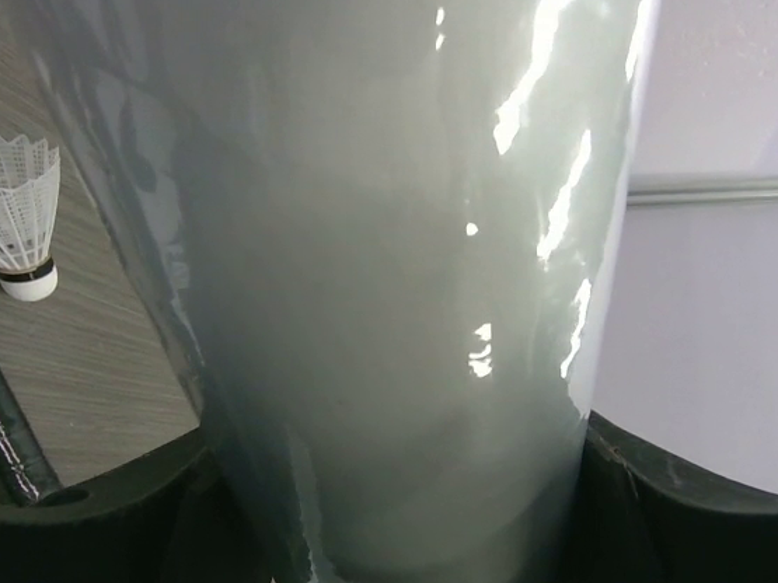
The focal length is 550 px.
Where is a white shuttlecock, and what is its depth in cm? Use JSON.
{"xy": [9, 224], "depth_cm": 25.5}
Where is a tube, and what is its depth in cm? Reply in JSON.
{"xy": [358, 189], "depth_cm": 5.6}
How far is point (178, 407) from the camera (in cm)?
42.5
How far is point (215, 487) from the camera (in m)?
0.088
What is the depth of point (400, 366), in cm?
6.6
